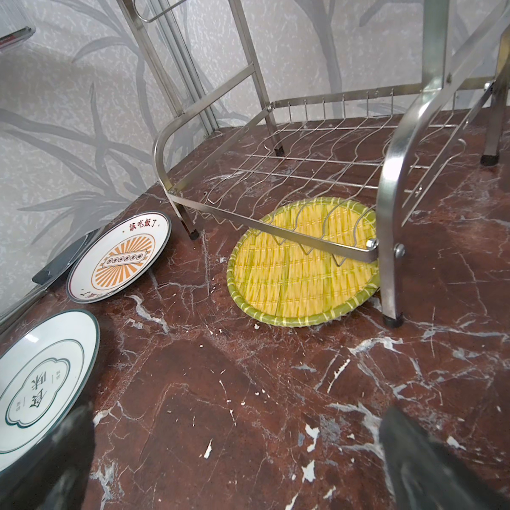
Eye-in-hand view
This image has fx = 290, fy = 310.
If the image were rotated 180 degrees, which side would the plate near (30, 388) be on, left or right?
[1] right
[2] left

[1]

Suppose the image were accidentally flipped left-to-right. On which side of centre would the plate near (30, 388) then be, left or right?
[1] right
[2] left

[1]

